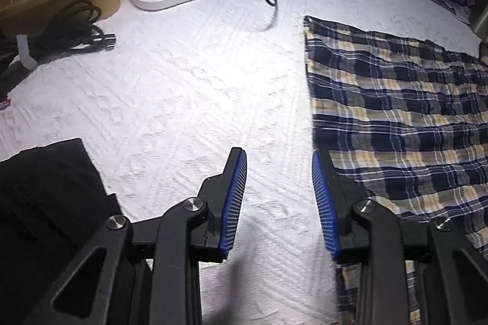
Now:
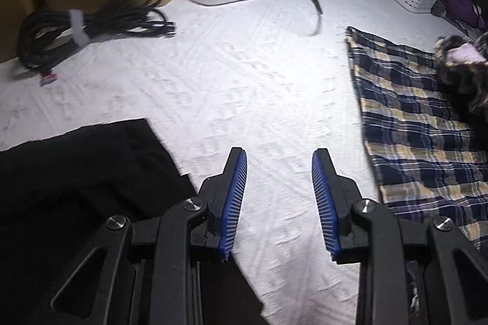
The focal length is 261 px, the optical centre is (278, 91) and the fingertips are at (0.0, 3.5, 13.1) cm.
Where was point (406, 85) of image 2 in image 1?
[376, 76]
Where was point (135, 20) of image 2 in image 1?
[77, 37]
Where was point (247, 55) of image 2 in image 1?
[186, 61]
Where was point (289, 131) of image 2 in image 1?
[223, 143]
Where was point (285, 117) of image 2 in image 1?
[219, 128]
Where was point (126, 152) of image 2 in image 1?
[58, 174]
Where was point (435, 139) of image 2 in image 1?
[408, 139]
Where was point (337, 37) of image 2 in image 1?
[294, 28]
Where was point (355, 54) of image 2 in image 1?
[310, 47]
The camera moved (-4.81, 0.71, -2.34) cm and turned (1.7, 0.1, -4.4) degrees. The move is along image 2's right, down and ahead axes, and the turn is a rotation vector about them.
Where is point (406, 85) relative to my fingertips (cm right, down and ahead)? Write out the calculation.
In image 1: (376, 76)
Lens distortion: too large to triangulate
Depth by eye ≈ 26.3 cm
Right of the camera ≈ 14.1 cm
Down from the camera ≈ -0.7 cm
From the fingertips = (right, down, depth) - fingertips = (14.1, -0.7, 26.3) - (0.0, 3.5, 13.1) = (14.1, -4.2, 13.2) cm
Would closing now pinch that exact spot? no
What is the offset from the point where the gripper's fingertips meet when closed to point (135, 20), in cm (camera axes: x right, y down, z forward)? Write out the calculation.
In image 1: (77, 37)
Lens distortion: too large to triangulate
Depth by eye ≈ 20.7 cm
Right of the camera ≈ -13.2 cm
Down from the camera ≈ -6.5 cm
From the fingertips = (right, down, depth) - fingertips = (-13.2, -6.5, 20.7) - (0.0, 3.5, 13.1) = (-13.2, -10.0, 7.6) cm
Would closing now pinch that exact spot? no
